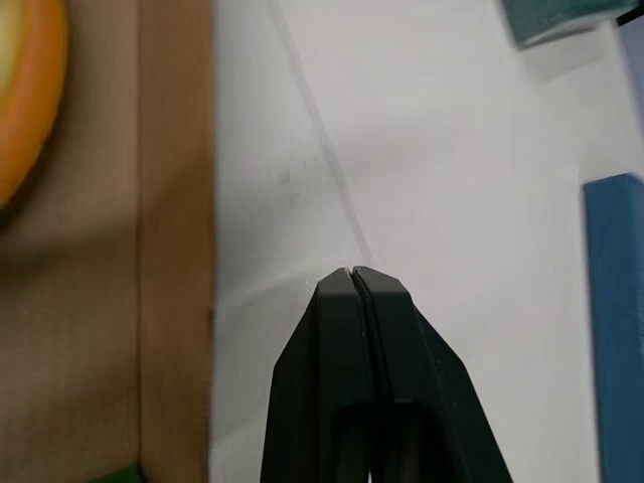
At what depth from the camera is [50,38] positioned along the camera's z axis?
91 mm

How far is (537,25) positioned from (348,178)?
214 millimetres

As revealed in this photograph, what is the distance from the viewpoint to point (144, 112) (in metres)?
0.111

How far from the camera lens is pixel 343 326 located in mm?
68

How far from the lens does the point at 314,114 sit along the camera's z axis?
15.0 centimetres

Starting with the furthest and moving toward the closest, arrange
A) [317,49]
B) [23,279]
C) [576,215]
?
1. [576,215]
2. [317,49]
3. [23,279]

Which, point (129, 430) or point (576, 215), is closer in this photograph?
point (129, 430)

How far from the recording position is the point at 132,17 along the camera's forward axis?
0.113 m

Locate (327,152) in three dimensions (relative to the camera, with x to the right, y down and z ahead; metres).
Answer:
(0.001, -0.035, 0.152)

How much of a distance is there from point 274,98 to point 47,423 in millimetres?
116

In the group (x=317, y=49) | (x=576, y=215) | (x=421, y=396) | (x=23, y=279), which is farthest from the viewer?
(x=576, y=215)

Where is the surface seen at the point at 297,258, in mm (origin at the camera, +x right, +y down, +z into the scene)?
(-9, 5, 135)

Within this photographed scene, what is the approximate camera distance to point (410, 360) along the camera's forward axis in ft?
0.208

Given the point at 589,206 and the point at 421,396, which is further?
the point at 589,206

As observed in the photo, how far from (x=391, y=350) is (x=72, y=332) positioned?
0.084 meters

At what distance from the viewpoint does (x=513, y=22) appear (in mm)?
270

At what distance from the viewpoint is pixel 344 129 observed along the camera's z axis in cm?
15.8

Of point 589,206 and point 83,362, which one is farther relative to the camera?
point 589,206

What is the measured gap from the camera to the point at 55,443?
9.3cm

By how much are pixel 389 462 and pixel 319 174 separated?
10.6 centimetres

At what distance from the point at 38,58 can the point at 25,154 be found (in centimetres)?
2.3

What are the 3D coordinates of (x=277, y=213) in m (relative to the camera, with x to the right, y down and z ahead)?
(-0.016, -0.010, 0.133)

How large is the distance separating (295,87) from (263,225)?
56 mm
